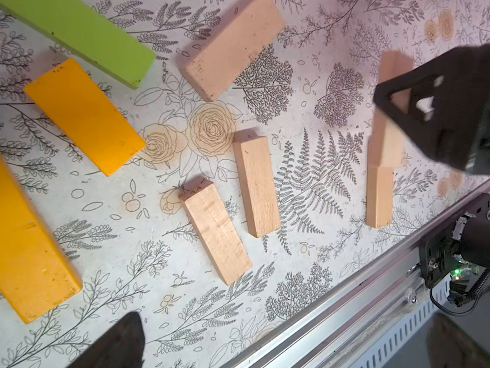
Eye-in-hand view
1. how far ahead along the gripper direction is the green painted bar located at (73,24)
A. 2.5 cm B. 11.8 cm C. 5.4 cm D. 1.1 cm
B. 11.8 cm
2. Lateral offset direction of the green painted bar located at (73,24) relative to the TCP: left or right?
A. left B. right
A. left
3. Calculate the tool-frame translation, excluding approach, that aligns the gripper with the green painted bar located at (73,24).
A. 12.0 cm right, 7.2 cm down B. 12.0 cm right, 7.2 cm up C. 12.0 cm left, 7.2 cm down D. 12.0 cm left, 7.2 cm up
D. 12.0 cm left, 7.2 cm up
